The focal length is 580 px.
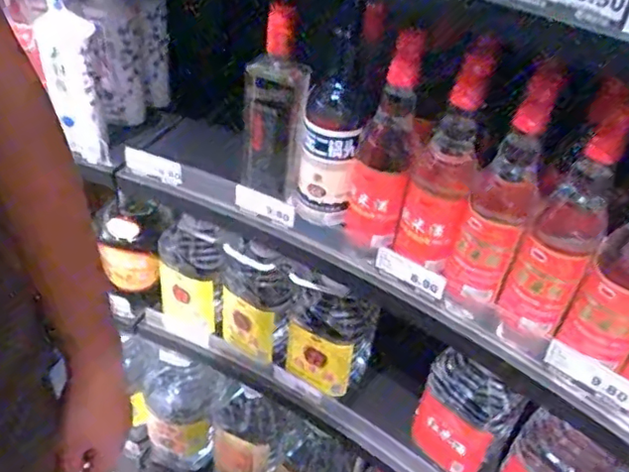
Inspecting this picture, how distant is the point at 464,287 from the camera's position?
65.2 centimetres

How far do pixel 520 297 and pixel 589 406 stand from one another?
0.420ft

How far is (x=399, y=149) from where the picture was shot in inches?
26.24

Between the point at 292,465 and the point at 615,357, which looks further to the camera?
the point at 292,465

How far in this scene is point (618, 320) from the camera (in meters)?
0.56

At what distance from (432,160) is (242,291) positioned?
14.86 inches

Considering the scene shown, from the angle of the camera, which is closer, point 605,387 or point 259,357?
point 605,387

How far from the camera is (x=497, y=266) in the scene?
0.62m

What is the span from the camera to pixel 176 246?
92.2cm

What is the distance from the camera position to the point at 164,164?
794mm

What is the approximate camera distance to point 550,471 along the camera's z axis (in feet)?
2.31

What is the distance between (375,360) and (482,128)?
1.233ft

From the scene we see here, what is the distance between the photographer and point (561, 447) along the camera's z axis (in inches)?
26.51

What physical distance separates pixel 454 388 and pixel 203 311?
42.5 cm

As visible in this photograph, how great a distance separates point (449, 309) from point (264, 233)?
27.4 cm

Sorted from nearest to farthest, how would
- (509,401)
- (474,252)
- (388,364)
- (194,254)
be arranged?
(474,252) < (509,401) < (388,364) < (194,254)

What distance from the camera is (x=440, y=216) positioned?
63.3 centimetres

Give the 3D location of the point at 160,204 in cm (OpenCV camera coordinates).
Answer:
(-25.2, -5.1, 95.0)

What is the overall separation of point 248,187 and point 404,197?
221 mm

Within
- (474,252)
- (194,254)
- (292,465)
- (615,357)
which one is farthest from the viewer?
(292,465)

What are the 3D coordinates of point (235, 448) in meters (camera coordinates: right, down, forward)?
(-0.146, 0.393, 1.075)

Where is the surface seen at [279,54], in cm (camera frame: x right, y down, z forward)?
(-4.0, -20.5, 65.7)

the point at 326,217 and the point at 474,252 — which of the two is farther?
the point at 326,217
